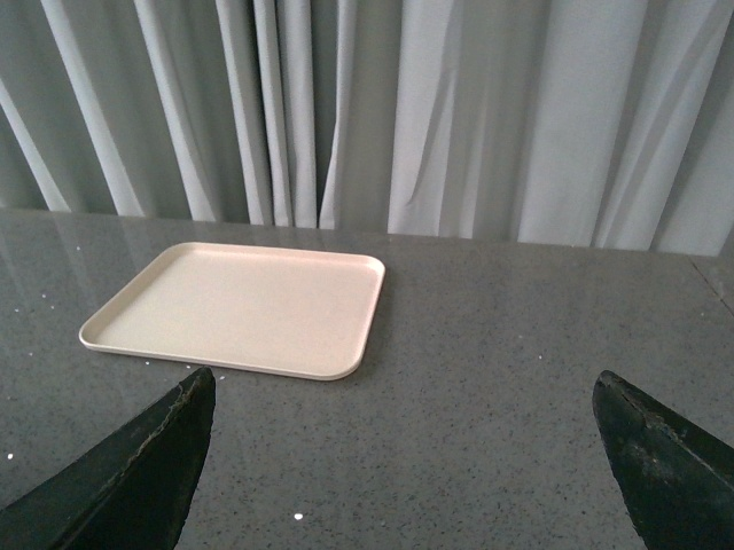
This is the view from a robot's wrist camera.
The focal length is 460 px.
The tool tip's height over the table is 23.9 cm.
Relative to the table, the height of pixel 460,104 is 19.8 cm.
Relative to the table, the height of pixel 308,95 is 20.0 cm.
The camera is 31.2 cm above the table.
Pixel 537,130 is 16.7 cm above the table.
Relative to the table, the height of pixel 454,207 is 5.3 cm.
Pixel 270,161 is 10.7 cm above the table.
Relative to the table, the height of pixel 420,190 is 7.9 cm.
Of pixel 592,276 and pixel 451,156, pixel 592,276 is lower.
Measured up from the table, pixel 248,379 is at 0.0 cm.
